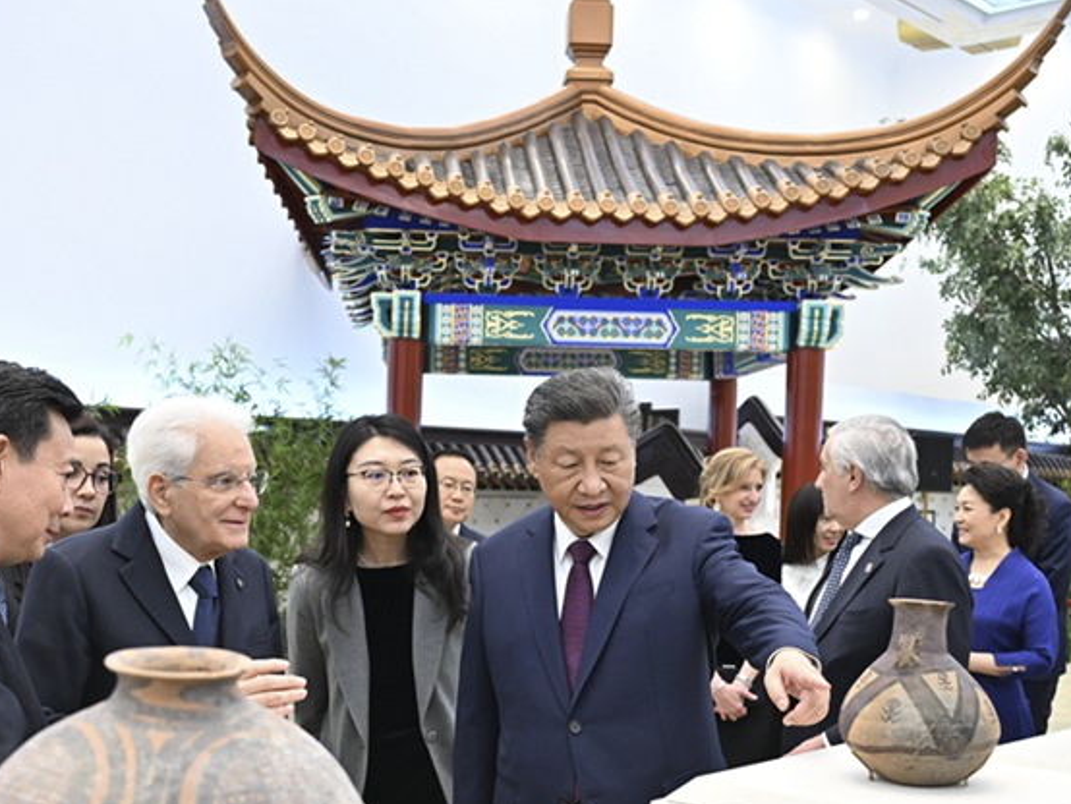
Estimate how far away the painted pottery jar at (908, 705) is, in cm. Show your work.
Endpoints: (918, 599), (918, 787)
True span ≈ 25.6 cm
Span in the image = 787 - 599 = 188 px
Focal length ≈ 1390 px
Depth = focal length * true span / span in the image = 1390 * 25.6 / 188 = 189.3 cm
